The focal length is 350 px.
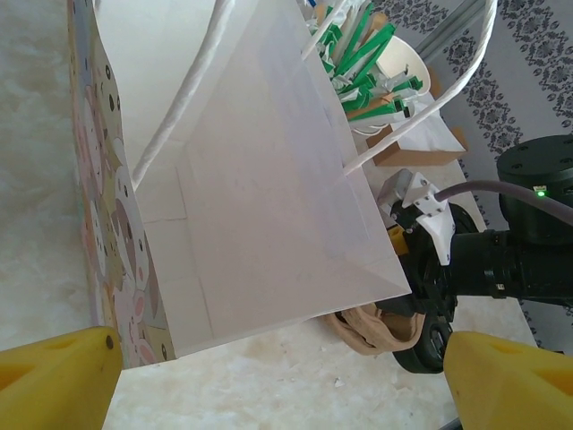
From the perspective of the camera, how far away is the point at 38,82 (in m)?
0.39

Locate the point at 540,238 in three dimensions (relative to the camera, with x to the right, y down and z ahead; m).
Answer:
(0.184, 0.015, 0.247)

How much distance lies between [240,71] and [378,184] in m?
0.39

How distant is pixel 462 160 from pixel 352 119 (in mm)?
599

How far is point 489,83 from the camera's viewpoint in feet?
2.50

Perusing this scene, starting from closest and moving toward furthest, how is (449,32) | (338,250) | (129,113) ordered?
(338,250) → (129,113) → (449,32)

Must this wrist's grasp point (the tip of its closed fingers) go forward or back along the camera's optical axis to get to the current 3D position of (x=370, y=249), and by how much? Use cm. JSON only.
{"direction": "forward", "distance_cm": 8.6}

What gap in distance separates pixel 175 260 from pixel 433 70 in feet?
2.65

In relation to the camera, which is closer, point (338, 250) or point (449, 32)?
point (338, 250)

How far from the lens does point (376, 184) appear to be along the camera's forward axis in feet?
1.96

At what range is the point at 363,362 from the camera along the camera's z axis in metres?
0.45

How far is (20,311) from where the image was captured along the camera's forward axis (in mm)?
305

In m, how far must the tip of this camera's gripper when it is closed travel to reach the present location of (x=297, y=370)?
0.34

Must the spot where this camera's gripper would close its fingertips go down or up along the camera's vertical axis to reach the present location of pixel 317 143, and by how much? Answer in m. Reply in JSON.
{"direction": "up", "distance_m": 0.077}

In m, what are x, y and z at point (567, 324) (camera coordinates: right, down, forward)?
(0.545, 0.203, 0.662)

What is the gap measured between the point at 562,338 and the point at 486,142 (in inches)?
16.50

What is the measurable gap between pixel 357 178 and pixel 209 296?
26.0cm

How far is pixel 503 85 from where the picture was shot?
0.74 metres

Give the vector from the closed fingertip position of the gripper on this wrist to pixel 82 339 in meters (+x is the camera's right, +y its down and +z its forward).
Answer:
(-0.047, -0.006, -0.012)

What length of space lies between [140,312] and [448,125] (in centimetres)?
88.5

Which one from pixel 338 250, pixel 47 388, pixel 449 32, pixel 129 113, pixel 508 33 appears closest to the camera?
pixel 47 388

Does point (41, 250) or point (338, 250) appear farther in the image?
point (41, 250)

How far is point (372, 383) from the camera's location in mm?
448

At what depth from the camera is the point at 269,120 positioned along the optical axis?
0.24 m

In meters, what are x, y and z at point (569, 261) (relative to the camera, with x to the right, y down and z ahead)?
(0.203, 0.030, 0.244)

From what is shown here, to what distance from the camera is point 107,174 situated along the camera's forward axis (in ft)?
0.50

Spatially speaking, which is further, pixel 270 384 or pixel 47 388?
pixel 270 384
